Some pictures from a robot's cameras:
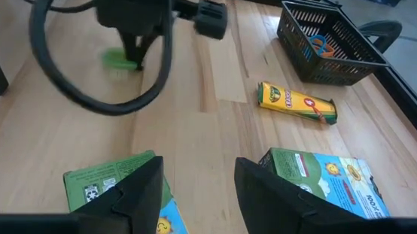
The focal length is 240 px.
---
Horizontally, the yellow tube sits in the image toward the right.
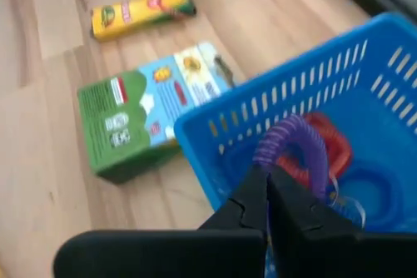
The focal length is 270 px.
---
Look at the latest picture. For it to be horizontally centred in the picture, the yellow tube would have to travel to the right.
